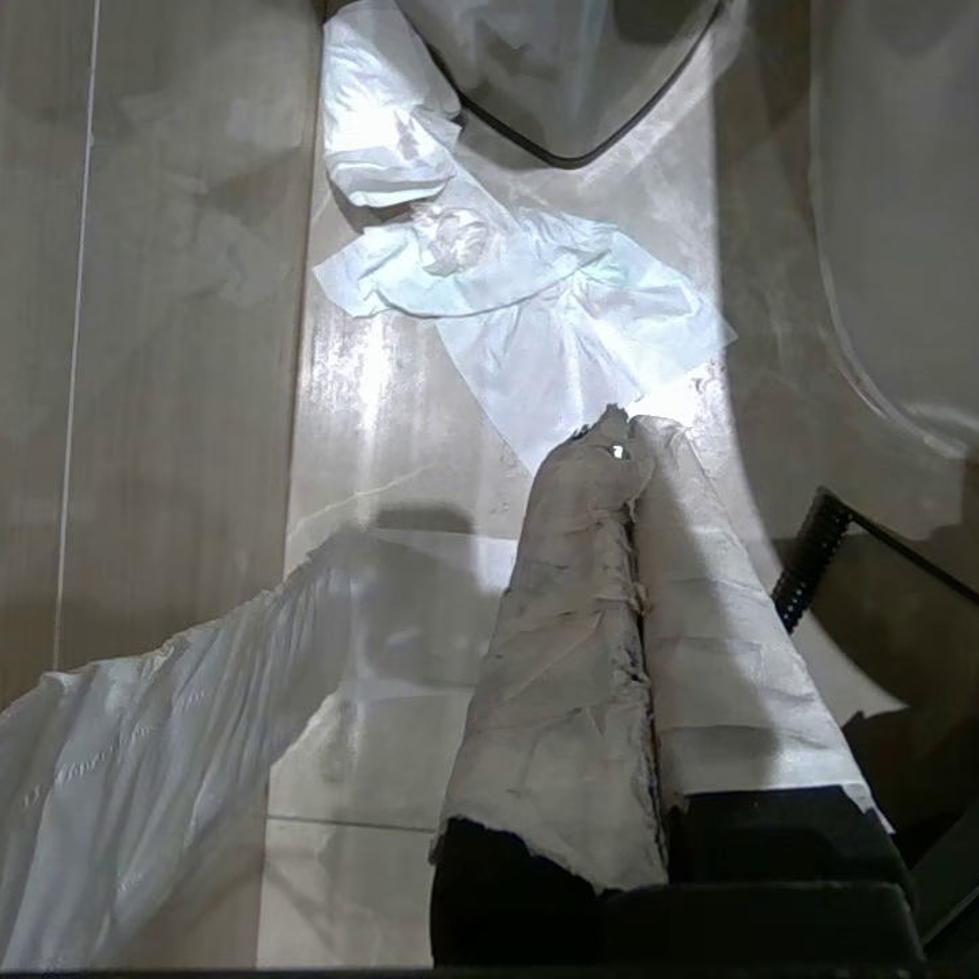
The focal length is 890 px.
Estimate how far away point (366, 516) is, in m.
0.59
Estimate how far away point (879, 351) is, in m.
0.57
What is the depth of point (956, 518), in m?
0.60
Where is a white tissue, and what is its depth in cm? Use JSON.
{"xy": [389, 99], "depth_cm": 55.0}
